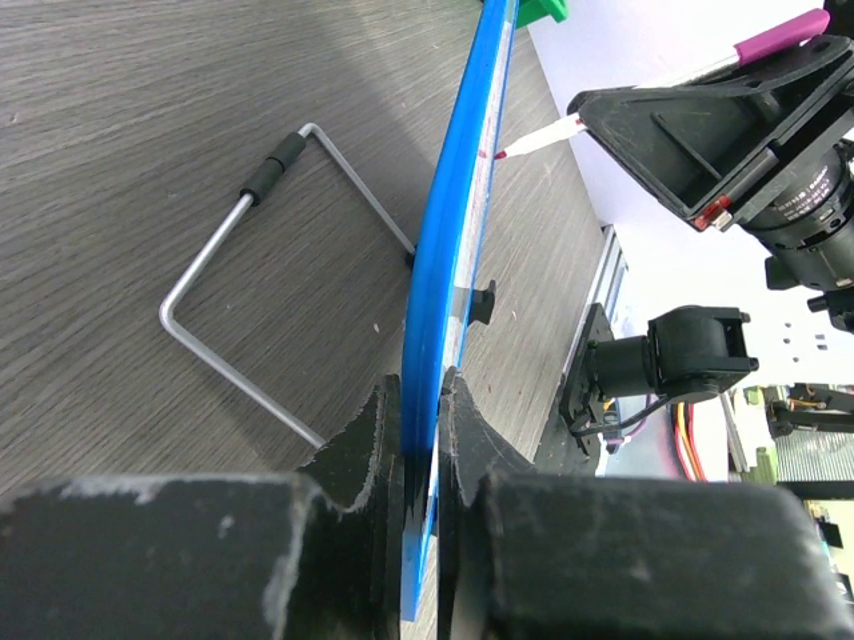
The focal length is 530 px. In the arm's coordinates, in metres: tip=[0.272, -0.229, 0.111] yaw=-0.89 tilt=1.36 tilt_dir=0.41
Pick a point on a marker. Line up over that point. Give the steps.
Marker: pixel (807, 26)
Going straight down, the gripper lands at: (219, 422)
Error right in the image ≈ 0.148 m
Error up in the image ≈ 0.185 m
Image right, in the arm's axes = (cos(yaw), sin(yaw)) = (cos(-0.89), sin(-0.89)) = (0.629, -0.777)
Image up, in the arm's axes = (-sin(yaw), cos(yaw)) = (0.777, 0.629)
Move = error right · image right + error up · image up = 0.148 · (0.629, -0.777) + 0.185 · (0.777, 0.629) = (0.237, 0.001) m
Target = tip + move = (0.272, -0.229) + (0.237, 0.001) = (0.509, -0.228) m
Distance to move = √(0.237² + 0.001²) = 0.237 m
Lined up before moving (within 0.02 m)? 0.237 ≥ 0.02, so no
